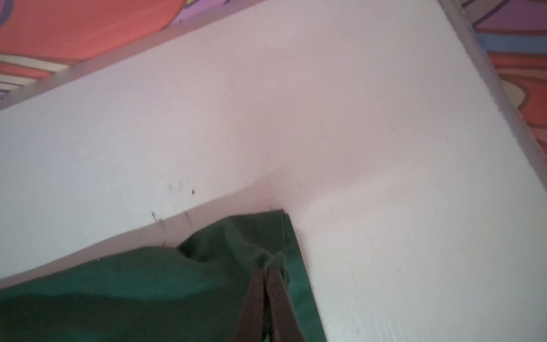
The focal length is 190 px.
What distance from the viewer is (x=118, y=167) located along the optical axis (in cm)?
17.7

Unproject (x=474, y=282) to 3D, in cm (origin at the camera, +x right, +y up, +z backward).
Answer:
(15.8, -7.8, -14.2)

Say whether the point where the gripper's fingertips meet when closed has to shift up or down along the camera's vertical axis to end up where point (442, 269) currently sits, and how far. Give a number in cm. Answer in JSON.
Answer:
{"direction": "down", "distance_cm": 2.0}

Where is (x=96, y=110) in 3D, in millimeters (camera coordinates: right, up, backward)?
(-163, 55, -188)

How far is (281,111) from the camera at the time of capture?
17.3 centimetres

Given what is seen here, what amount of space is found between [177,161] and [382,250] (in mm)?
186

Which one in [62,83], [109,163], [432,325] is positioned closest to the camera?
[432,325]

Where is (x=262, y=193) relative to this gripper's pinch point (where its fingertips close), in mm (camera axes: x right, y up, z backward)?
(0, 32, -69)

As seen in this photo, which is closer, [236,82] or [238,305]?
[238,305]

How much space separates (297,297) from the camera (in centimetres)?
14.8

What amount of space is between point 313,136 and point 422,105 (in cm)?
9.6

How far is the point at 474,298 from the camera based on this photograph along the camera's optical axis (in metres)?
0.14

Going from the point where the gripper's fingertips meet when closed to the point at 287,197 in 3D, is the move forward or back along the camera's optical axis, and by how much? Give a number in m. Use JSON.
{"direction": "forward", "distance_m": 0.067}

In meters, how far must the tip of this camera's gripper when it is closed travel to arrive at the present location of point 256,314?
0.03

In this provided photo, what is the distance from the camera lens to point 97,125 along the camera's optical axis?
18.5 centimetres

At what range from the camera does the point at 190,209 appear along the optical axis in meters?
0.17

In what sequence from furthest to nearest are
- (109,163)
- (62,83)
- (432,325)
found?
(62,83) → (109,163) → (432,325)

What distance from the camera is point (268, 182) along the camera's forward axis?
16.4cm

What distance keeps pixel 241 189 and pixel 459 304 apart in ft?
0.60

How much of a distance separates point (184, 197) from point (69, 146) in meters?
0.13

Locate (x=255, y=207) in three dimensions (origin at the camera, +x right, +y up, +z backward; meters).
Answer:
(-0.006, -0.030, -0.162)

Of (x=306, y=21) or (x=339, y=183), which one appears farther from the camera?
(x=306, y=21)

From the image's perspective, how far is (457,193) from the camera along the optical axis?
15.2 centimetres

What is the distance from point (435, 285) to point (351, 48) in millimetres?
195

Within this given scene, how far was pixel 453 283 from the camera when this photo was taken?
0.470ft

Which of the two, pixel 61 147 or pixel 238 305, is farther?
pixel 61 147

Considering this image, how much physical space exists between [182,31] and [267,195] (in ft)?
0.60
